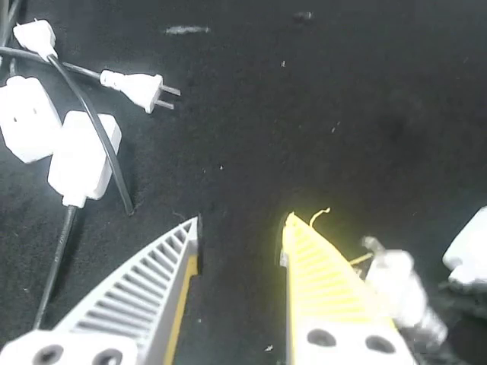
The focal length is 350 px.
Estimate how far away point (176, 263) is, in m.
0.101
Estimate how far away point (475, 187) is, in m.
0.232
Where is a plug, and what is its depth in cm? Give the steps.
Pixel: (142, 87)
Endpoints: (131, 101), (147, 74)
Apparent size = √((147 - 131)² + (101 - 74)²) = 31 px
Actual size ≈ 2.1 cm
Depth = focal length × actual size / apparent size = 350 × 2.1 / 31 = 23.7 cm
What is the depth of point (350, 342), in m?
0.071
